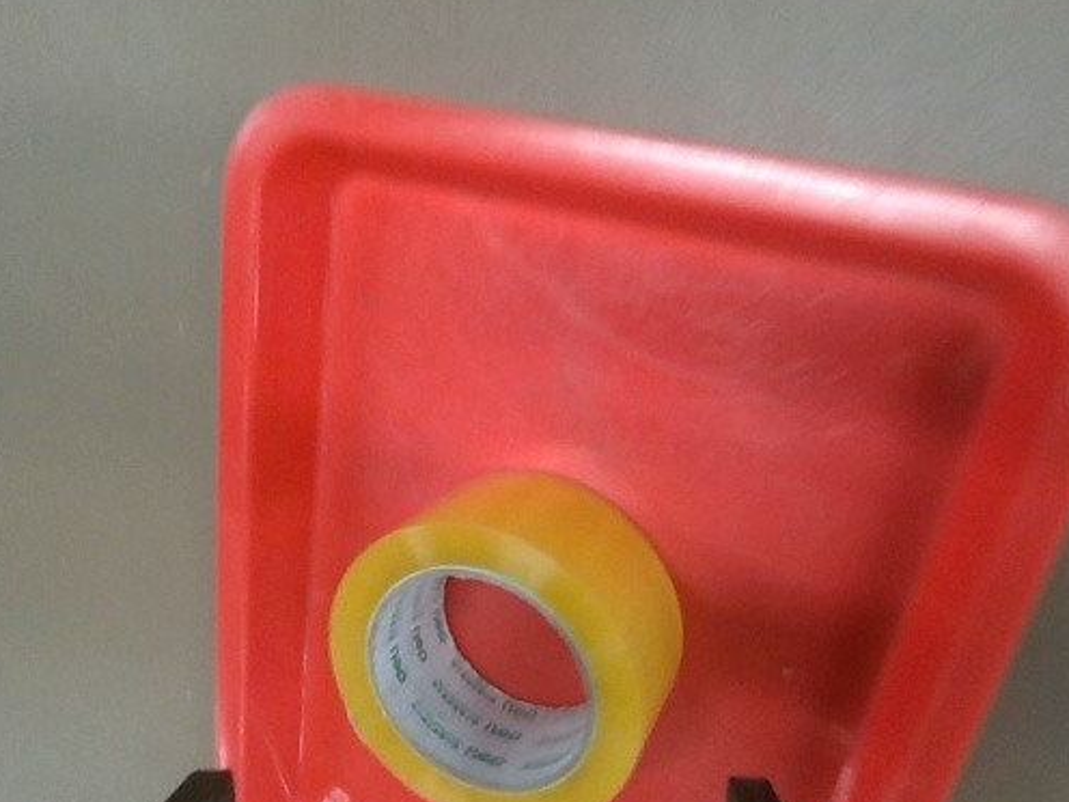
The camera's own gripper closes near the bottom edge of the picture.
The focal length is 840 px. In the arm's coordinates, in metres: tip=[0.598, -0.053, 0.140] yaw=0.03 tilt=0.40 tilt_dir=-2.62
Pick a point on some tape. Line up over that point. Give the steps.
Tape: pixel (611, 581)
Spot straight below the gripper: (610, 611)
Offset right in the picture ≈ -0.002 m
Offset up in the picture ≈ 0.006 m
Picture right, in the arm's axes = (cos(yaw), sin(yaw)) = (cos(0.03), sin(0.03)) = (1.000, 0.030)
Picture up, in the arm's axes = (-sin(yaw), cos(yaw)) = (-0.030, 1.000)
Move = offset right * picture right + offset up * picture up = -0.002 * (1.000, 0.030) + 0.006 * (-0.030, 1.000) = (-0.002, 0.006) m
New position = tip + move = (0.598, -0.053) + (-0.002, 0.006) = (0.596, -0.047) m
Distance to move = sqrt((-0.002)^2 + 0.006^2) = 0.006 m
Lined up before moving (within 0.02 m)? 0.006 < 0.02, so yes
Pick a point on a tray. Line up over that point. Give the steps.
Tray: pixel (820, 402)
Spot straight below the gripper: (610, 611)
Offset right in the picture ≈ 0.053 m
Offset up in the picture ≈ 0.056 m
Picture right, in the arm's axes = (cos(yaw), sin(yaw)) = (cos(0.03), sin(0.03)) = (1.000, 0.030)
Picture up, in the arm's axes = (-sin(yaw), cos(yaw)) = (-0.030, 1.000)
Move = offset right * picture right + offset up * picture up = 0.053 * (1.000, 0.030) + 0.056 * (-0.030, 1.000) = (0.051, 0.058) m
New position = tip + move = (0.598, -0.053) + (0.051, 0.058) = (0.649, 0.005) m
Distance to move = sqrt(0.051^2 + 0.058^2) = 0.077 m
Lined up before moving (within 0.02 m)? 0.077 >= 0.02, so no
